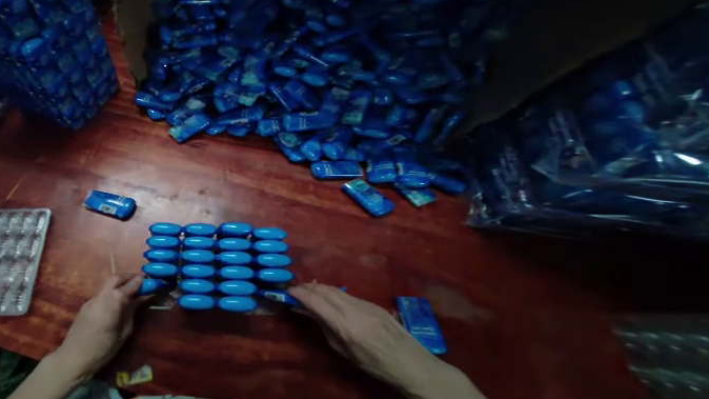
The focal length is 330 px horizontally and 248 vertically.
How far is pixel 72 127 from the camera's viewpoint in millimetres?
385

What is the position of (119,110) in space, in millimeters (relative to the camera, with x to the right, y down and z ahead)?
(-368, -200, 460)

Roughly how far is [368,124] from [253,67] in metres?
0.203

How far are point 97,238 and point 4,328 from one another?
0.549ft

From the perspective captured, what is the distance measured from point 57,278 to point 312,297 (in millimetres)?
299

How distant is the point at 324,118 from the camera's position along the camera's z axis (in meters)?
0.531

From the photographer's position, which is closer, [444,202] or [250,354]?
[250,354]

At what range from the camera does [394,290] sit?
49.8cm

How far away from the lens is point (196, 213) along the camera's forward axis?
1.417 feet

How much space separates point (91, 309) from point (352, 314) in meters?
0.243

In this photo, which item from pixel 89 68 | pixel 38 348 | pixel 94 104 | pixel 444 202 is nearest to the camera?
pixel 38 348

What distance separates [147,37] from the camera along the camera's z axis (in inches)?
16.41

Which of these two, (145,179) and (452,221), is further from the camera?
(452,221)

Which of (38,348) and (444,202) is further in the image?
(444,202)

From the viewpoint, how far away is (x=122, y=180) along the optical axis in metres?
0.406

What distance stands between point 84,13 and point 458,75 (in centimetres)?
50.5

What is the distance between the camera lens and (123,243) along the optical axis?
0.372 meters

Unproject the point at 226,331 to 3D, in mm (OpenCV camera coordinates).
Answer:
(-135, 203, 387)

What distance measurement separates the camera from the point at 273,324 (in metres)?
0.414

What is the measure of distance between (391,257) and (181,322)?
0.931 feet

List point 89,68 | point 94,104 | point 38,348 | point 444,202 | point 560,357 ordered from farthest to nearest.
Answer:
point 444,202 > point 560,357 > point 94,104 > point 89,68 > point 38,348

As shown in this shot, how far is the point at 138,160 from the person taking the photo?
1.404 feet

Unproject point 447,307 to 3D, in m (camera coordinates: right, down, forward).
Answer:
(0.089, 0.163, 0.514)
